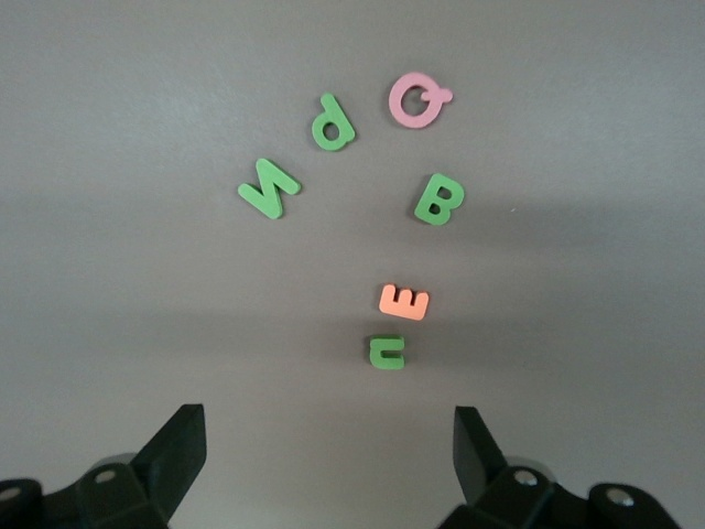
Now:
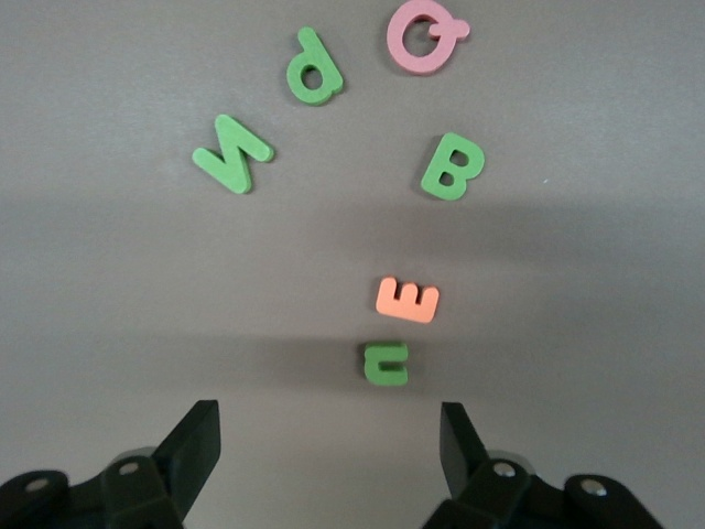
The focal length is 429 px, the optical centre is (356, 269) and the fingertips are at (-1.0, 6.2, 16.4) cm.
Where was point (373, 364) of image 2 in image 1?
[377, 352]
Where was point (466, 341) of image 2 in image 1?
[451, 334]
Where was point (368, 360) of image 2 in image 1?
[372, 349]
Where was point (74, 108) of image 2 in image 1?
[145, 151]
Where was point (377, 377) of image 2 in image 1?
[379, 363]
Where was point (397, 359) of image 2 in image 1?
[395, 349]
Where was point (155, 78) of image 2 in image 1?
[210, 129]
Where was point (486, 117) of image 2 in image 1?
[465, 161]
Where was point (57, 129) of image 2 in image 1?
[132, 167]
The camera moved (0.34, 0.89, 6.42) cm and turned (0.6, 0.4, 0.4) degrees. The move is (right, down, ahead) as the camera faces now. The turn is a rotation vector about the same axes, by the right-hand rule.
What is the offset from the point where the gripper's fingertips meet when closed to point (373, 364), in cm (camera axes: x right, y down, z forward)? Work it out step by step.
In image 1: (377, 352)
Lens distortion: small
Without the rotation = (377, 352) rotated by (-0.6, -0.4, -0.4) degrees = (375, 357)
Disparity in y = 357 - 364 = -7 px, too small to triangulate
Depth ~ 23.9 cm
Right of the camera = (x - centre x) * depth / focal length = (373 - 356) * 23.9 / 429 = 0.9 cm
Down from the camera = (y - centre y) * depth / focal length = (364 - 269) * 23.9 / 429 = 5.3 cm
Offset = (right, down, depth) - fingertips = (0.9, 5.3, 23.9) - (-1.0, 6.2, 16.4) = (1.9, -0.9, 7.5) cm
Between the fingers? no
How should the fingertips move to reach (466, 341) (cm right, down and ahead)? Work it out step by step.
In image 1: (451, 334)
Lens distortion: small
Without the rotation = (451, 334) rotated by (-0.6, -0.4, -0.4) degrees = (448, 338)
Disparity in x = 448 - 466 = -18 px
Pixels from centre = 448 - 356 = 92 px
Depth = (focal length * move right - pixels from centre * move ahead) / disparity = (429 * 0.34 - 92 * 6.42) / (-18) = (145.86 - 590.64) / (-18) = -444.78 / (-18) = 24.7 cm
Right of the camera = (x - centre x) * depth / focal length = (466 - 356) * 24.7 / 429 = 6.3 cm
Down from the camera = (y - centre y) * depth / focal length = (341 - 269) * 24.7 / 429 = 4.1 cm
Offset = (right, down, depth) - fingertips = (6.3, 4.1, 24.7) - (-1.0, 6.2, 16.4) = (7.3, -2.1, 8.3) cm
Between the fingers? no
